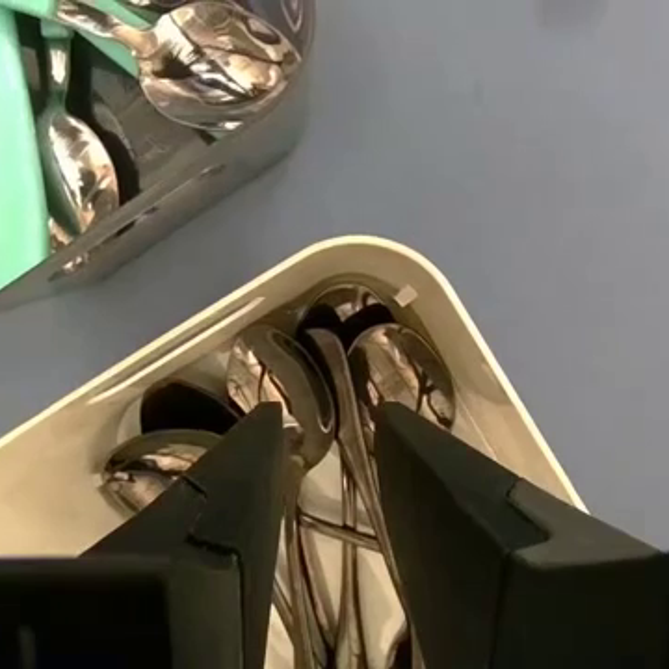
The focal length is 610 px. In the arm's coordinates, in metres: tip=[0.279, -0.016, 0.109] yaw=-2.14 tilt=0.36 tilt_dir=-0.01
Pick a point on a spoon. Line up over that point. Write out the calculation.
Spoon: pixel (216, 58)
Spot straight below the gripper: (372, 379)
Offset right in the image ~ -0.043 m
Offset up in the image ~ 0.092 m
Image right, in the arm's axes = (cos(yaw), sin(yaw)) = (cos(-2.14), sin(-2.14)) = (-0.539, -0.842)
Image up, in the arm's axes = (-sin(yaw), cos(yaw)) = (0.842, -0.539)
Move = offset right * image right + offset up * image up = -0.043 * (-0.539, -0.842) + 0.092 * (0.842, -0.539) = (0.101, -0.013) m
New position = tip + move = (0.279, -0.016) + (0.101, -0.013) = (0.380, -0.029) m
Length of the move = sqrt(0.101**2 + (-0.013)**2) = 0.102 m
Lined up before moving (within 0.02 m)? 0.102 >= 0.02, so no
